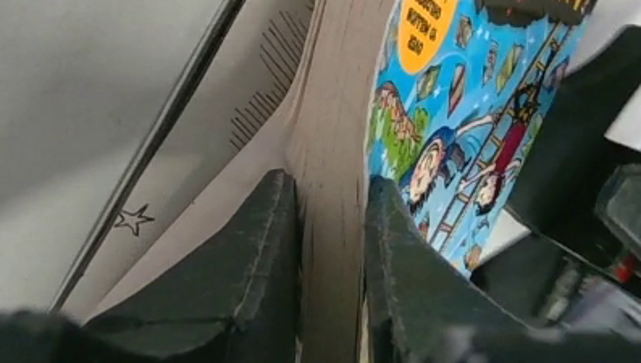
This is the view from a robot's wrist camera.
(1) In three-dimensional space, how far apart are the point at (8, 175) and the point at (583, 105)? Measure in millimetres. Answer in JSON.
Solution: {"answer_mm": 216}
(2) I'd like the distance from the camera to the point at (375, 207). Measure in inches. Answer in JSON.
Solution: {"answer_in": 4.7}
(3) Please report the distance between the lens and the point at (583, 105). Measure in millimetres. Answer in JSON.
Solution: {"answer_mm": 275}
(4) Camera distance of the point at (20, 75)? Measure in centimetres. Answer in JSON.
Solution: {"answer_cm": 13.0}
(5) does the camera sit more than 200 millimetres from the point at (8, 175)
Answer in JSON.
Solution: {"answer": false}
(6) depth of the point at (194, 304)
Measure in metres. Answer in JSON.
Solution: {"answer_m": 0.083}
